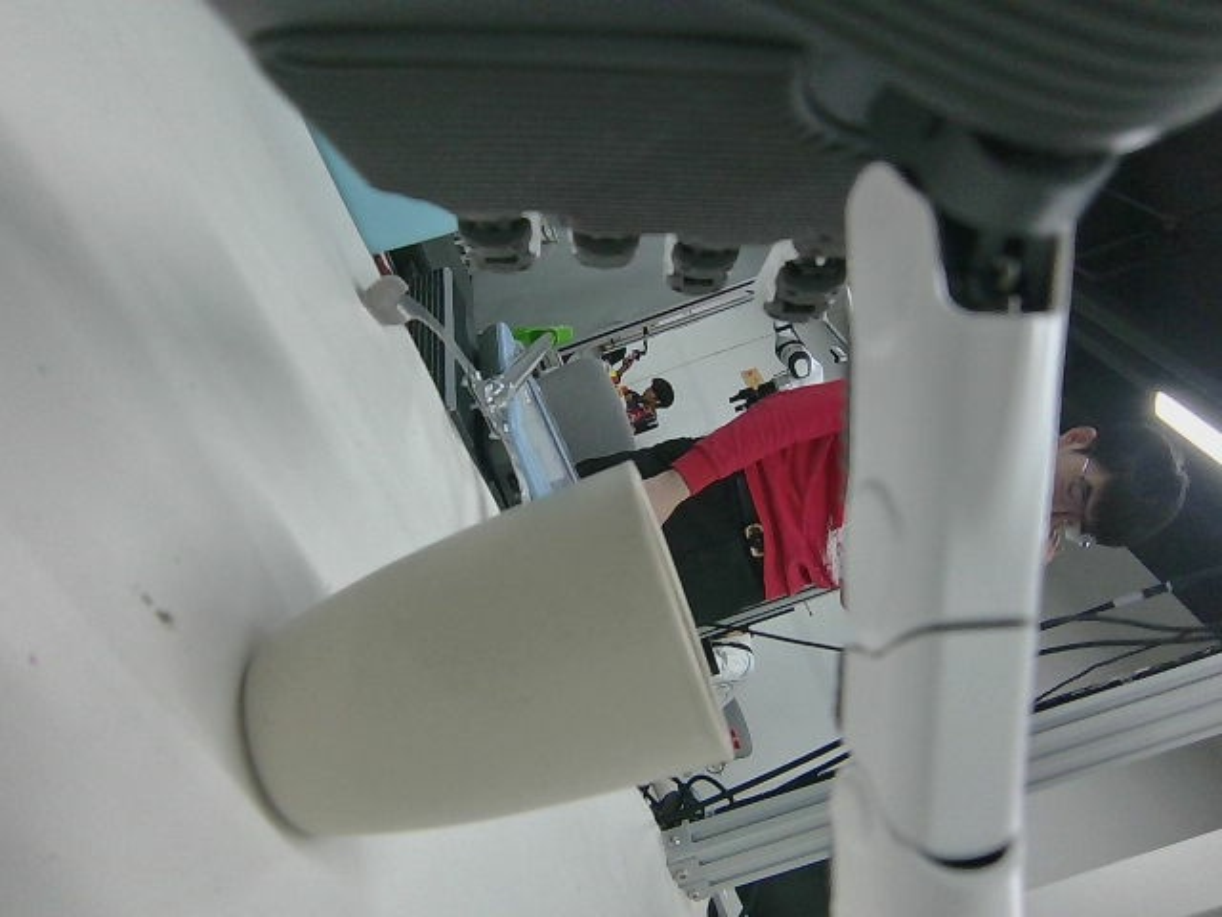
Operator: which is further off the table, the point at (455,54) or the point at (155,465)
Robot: The point at (455,54).
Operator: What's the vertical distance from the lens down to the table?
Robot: 11.9 centimeters.
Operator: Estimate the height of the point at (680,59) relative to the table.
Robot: 13.0 centimeters.
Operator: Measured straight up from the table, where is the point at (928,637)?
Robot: 13.6 centimeters.
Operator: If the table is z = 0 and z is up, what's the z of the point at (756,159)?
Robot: 13.6 centimeters.
